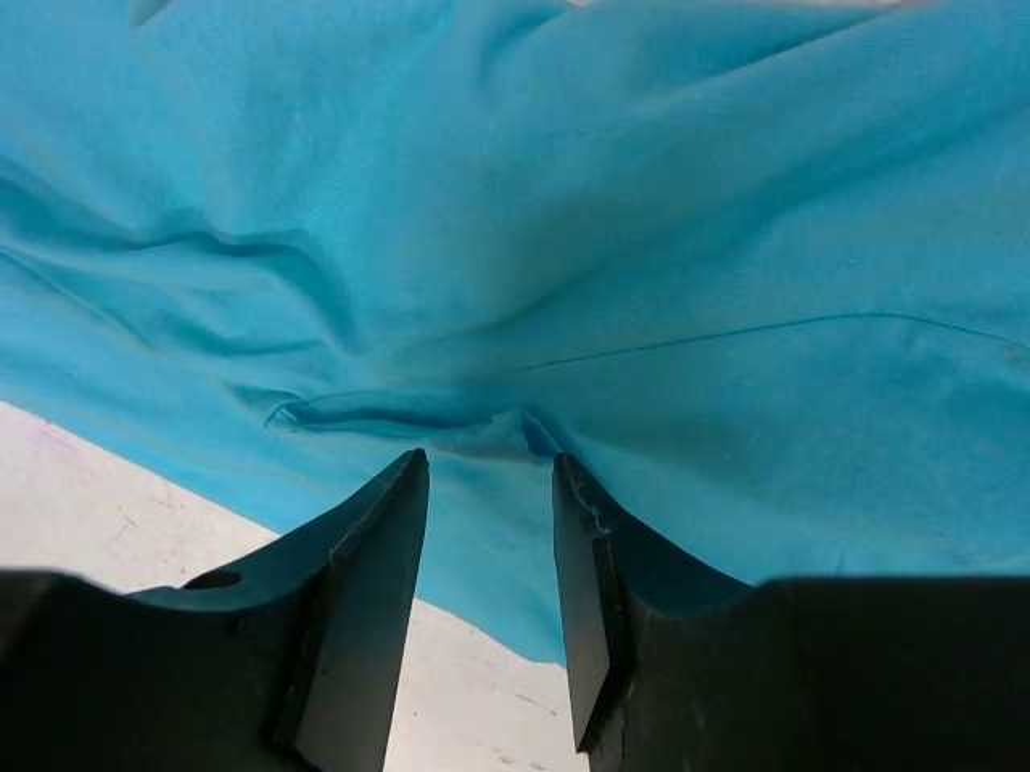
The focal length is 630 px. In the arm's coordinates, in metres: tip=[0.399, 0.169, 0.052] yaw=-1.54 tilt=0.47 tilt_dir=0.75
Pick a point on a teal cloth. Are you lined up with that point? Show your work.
Teal cloth: pixel (644, 211)
Going straight down, the gripper lands at: (529, 401)
Offset right in the picture ≈ 0.027 m
Offset up in the picture ≈ 0.055 m
Picture right, in the arm's axes = (cos(yaw), sin(yaw)) = (cos(-1.54), sin(-1.54)) = (0.031, -1.000)
Picture up, in the arm's axes = (-sin(yaw), cos(yaw)) = (1.000, 0.031)
Move = offset right * picture right + offset up * picture up = 0.027 * (0.031, -1.000) + 0.055 * (1.000, 0.031) = (0.056, -0.025) m
Target = tip + move = (0.399, 0.169) + (0.056, -0.025) = (0.455, 0.144) m
Distance to move = sqrt(0.056^2 + (-0.025)^2) = 0.061 m
Lined up (within 0.02 m)? 0.061 >= 0.02, so no
